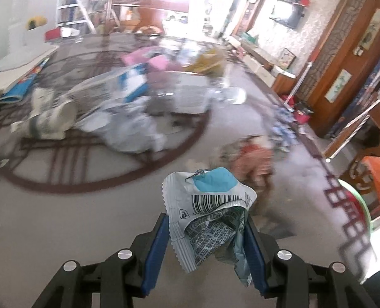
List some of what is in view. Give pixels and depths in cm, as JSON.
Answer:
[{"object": "crumpled white wrapper", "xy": [208, 207], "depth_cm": 10.7}, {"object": "patterned tablecloth", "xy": [80, 211], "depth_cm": 16.0}]

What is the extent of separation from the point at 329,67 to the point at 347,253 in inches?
96.65

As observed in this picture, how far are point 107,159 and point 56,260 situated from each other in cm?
12.7

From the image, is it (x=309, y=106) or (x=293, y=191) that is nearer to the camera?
(x=293, y=191)

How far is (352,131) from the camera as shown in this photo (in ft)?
1.83

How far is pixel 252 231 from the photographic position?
9.2 cm

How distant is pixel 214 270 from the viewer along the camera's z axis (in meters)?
0.15

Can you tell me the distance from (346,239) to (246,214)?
0.25 metres

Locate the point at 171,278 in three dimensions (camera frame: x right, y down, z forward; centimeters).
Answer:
(-1.8, 10.7, 13.9)

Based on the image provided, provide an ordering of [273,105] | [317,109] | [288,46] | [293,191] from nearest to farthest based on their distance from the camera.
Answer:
[293,191], [273,105], [317,109], [288,46]

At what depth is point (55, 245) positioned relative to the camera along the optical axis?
0.13 meters

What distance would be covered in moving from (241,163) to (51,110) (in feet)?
0.73

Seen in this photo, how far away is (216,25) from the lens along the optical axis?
4052 millimetres

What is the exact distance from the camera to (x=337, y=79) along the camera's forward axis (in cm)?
168.8

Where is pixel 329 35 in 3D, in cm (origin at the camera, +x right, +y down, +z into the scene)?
(173.5, -161.3, 160.0)

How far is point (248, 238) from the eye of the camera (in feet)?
0.30

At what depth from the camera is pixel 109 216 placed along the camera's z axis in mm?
165
